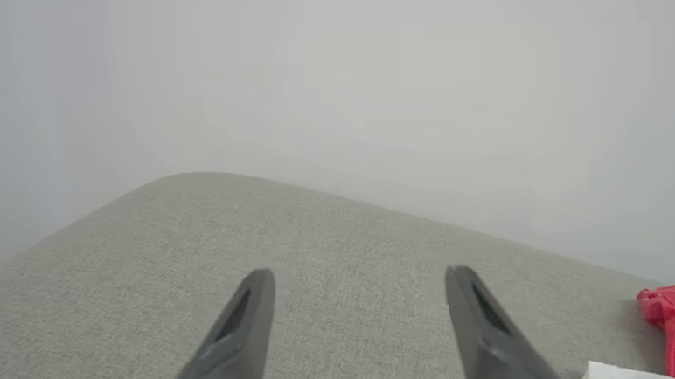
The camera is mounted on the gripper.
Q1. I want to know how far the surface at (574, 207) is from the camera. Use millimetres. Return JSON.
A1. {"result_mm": 619}

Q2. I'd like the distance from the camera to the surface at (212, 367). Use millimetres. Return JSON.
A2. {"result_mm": 71}

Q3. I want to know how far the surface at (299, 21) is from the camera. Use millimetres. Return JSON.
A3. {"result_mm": 638}

